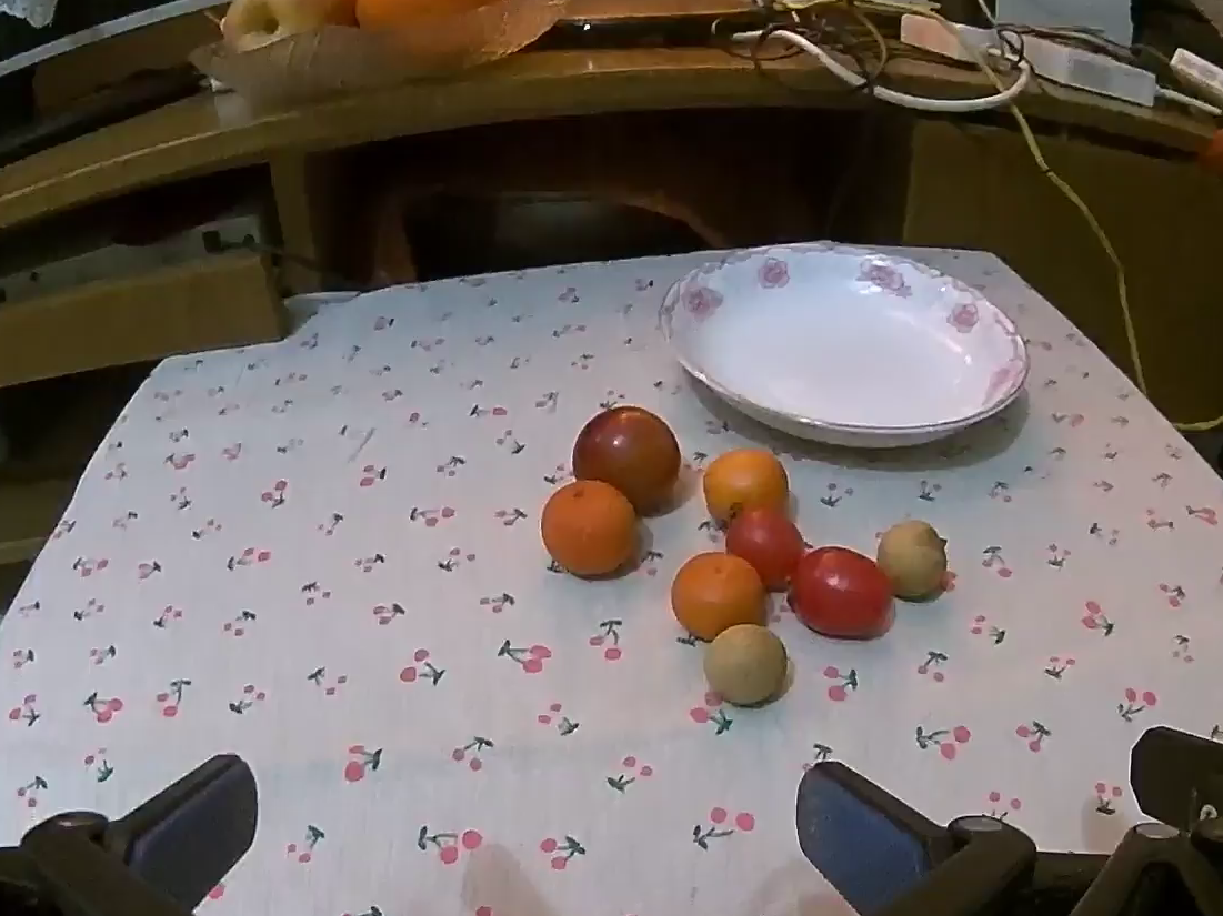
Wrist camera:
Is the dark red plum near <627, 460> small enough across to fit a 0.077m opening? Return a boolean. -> true
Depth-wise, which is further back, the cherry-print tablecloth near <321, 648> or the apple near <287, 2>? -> the apple
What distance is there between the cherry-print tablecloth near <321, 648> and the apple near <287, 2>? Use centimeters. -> 36.3cm
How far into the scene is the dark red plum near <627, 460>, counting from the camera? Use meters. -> 0.312m
